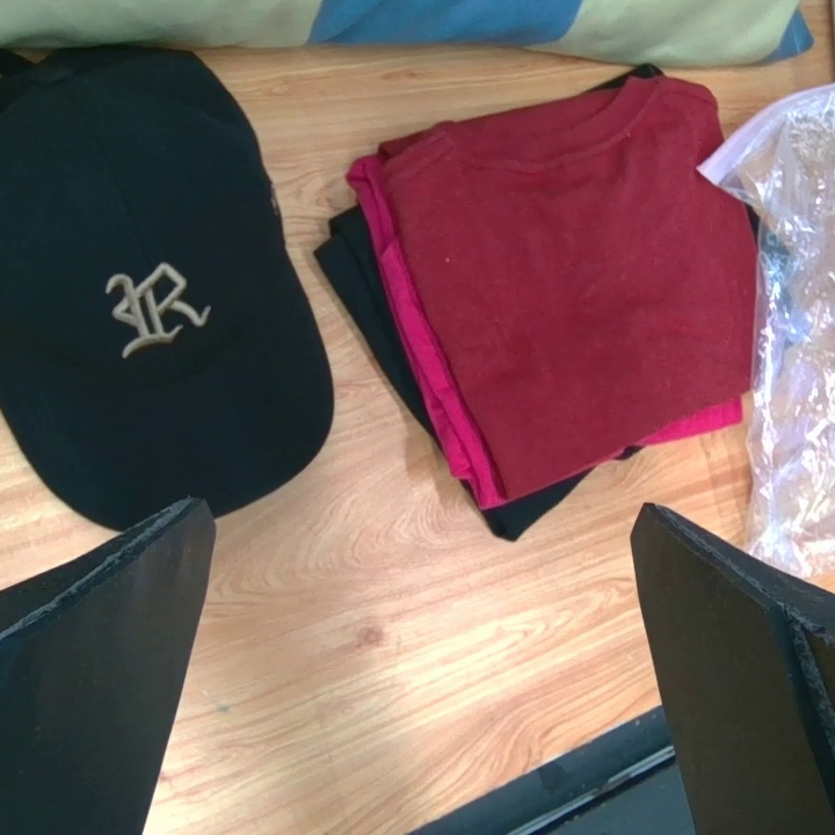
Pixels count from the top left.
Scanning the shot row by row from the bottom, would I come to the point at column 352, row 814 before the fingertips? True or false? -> True.
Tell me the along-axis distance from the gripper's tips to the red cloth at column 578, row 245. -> 30.1 cm more.
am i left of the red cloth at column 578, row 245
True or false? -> true
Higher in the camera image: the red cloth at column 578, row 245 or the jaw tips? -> The red cloth at column 578, row 245 is higher in the camera image.
